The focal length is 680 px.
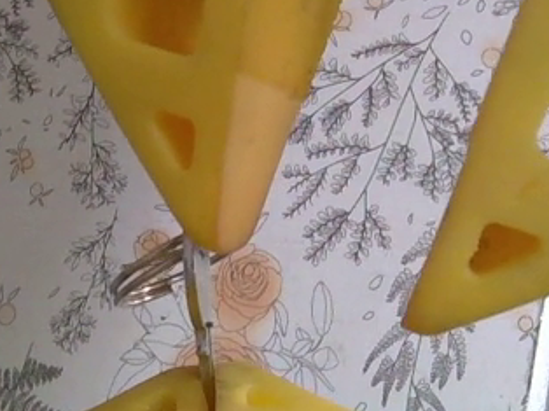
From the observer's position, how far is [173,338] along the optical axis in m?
0.27

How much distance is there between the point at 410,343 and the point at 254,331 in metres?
0.06

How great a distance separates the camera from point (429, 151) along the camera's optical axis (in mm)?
284

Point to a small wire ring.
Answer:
[142,266]

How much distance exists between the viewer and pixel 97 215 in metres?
0.28

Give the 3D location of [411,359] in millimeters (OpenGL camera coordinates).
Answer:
(51, -58, -270)

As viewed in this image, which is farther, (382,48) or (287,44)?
(382,48)

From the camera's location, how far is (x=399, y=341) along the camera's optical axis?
0.27 m

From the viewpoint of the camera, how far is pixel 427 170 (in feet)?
0.93

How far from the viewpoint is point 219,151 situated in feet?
0.23

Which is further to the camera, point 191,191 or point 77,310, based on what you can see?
point 77,310

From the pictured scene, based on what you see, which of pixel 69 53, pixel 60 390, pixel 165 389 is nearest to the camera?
pixel 165 389

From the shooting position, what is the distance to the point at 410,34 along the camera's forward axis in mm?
293

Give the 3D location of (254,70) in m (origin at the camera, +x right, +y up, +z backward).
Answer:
(-0.002, 0.014, -0.071)

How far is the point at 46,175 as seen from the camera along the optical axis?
0.28 metres

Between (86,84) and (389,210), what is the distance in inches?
5.46

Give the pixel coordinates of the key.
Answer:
(201, 326)

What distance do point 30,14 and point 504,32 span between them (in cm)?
20.7

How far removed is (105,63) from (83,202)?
0.22 meters
